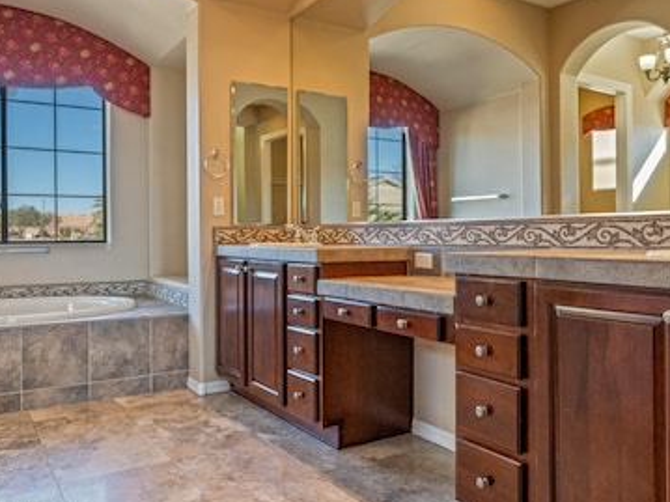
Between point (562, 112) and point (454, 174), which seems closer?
point (562, 112)

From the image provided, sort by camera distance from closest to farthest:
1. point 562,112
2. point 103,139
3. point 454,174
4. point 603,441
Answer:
point 603,441, point 562,112, point 454,174, point 103,139

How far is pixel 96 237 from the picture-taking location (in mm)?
4680

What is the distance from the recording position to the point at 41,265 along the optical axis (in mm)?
4405

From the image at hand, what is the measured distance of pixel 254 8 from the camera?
142 inches

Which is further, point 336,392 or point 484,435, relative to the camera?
point 336,392

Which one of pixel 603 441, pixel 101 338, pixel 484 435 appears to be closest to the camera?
pixel 603 441

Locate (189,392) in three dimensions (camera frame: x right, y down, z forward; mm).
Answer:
(-903, 863, 3714)

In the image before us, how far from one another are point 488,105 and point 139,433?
7.53ft

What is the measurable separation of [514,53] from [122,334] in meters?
2.71

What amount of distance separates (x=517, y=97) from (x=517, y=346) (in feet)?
3.95

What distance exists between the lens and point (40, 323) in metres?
3.36

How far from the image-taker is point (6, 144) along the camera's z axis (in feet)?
14.3

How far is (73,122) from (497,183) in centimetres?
353

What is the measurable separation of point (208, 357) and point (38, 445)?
1.08 meters

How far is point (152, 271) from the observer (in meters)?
4.80

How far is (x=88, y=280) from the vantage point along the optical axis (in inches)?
181

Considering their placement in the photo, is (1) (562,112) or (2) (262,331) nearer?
(1) (562,112)

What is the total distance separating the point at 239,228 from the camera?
12.1ft

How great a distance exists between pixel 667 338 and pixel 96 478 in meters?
2.13

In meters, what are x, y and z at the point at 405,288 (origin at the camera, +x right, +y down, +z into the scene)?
(0.27, 0.14, 2.31)

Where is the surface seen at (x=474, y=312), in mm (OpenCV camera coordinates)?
(442, 189, 1913)

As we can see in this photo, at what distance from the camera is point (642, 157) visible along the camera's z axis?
6.66 ft
